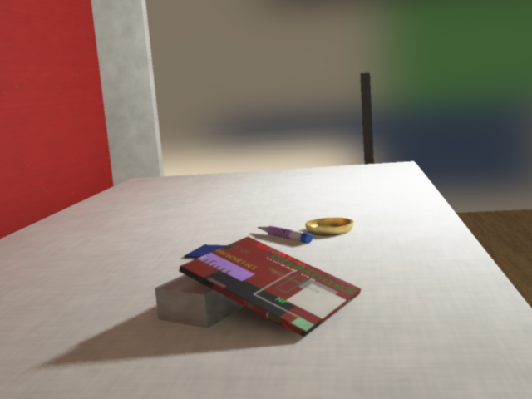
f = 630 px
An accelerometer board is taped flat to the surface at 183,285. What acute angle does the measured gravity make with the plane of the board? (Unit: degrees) around 90 deg
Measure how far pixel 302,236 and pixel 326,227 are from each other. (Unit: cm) around 8.1 cm
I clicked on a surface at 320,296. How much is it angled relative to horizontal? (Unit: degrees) around 19 deg
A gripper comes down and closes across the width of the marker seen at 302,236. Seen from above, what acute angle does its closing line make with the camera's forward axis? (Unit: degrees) around 52 deg
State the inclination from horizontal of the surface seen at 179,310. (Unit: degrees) around 90 deg
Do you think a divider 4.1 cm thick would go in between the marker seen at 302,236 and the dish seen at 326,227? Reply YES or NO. NO
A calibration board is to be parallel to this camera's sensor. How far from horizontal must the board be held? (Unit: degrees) around 80 deg
